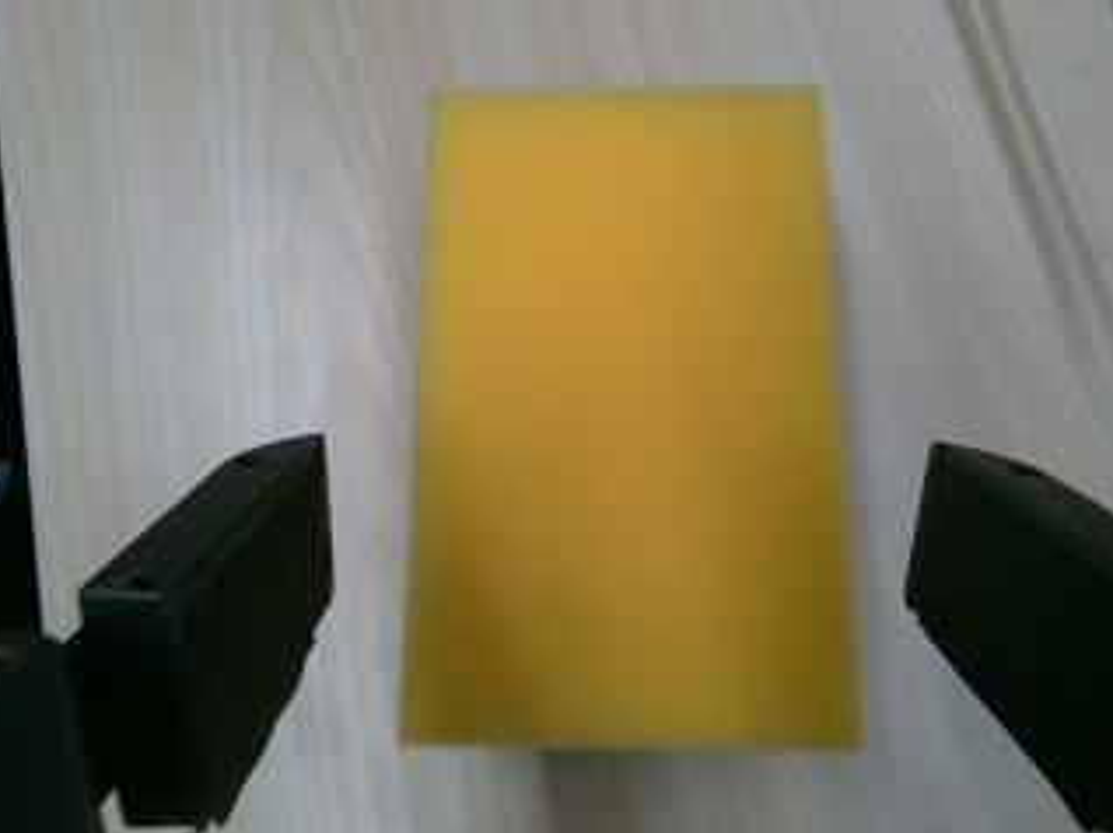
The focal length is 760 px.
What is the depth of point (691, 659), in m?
0.117
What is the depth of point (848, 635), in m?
0.117
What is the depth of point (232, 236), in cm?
16.9
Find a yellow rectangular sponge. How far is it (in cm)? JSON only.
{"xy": [631, 558], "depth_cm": 11.9}
